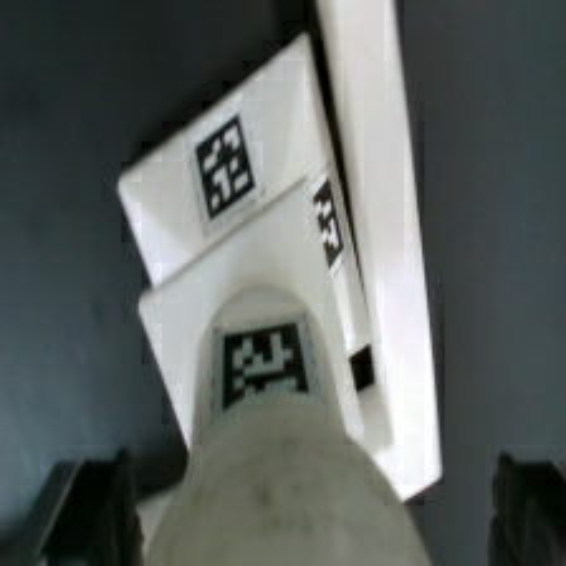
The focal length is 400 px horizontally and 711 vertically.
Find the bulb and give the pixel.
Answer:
[279, 430]

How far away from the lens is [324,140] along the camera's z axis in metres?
0.167

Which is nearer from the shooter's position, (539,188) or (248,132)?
(248,132)

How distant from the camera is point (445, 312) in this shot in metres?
0.204

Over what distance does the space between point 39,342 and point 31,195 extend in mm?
39

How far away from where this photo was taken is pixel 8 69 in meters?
0.159

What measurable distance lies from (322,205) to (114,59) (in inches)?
3.59

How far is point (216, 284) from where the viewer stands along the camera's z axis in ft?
0.426

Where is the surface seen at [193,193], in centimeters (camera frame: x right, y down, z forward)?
(-3.8, -1.9, 16.2)

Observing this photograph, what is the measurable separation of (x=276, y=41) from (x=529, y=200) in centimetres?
13.1

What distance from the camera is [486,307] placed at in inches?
8.10

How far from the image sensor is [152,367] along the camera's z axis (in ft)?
0.629

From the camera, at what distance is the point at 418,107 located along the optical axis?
18.1 cm

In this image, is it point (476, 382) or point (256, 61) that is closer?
point (256, 61)

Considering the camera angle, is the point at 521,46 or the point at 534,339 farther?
the point at 534,339

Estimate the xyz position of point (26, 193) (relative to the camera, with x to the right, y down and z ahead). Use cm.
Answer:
(-11.0, -2.0, 16.9)

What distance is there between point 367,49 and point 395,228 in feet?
0.132

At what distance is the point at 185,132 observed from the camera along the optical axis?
0.162m
